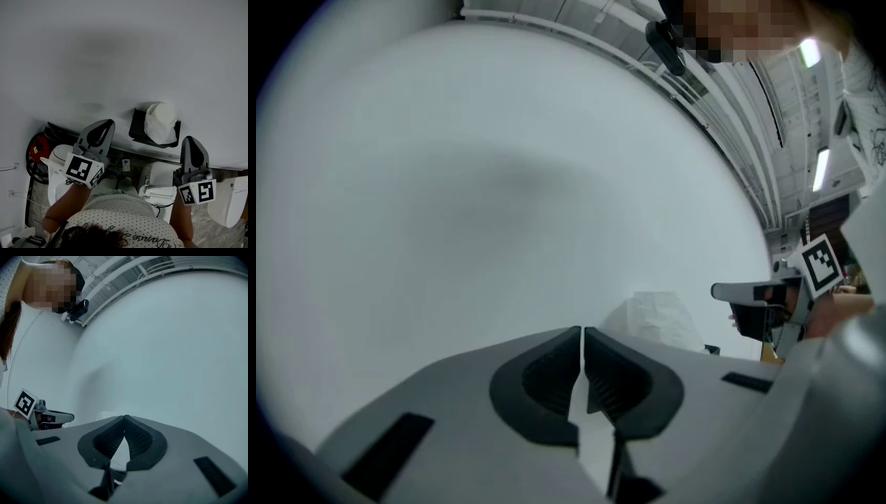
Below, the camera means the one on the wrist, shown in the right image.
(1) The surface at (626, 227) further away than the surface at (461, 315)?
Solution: Yes.
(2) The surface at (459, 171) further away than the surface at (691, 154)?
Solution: No.
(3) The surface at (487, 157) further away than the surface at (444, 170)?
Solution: Yes.
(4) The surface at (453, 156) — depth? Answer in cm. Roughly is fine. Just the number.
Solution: 16
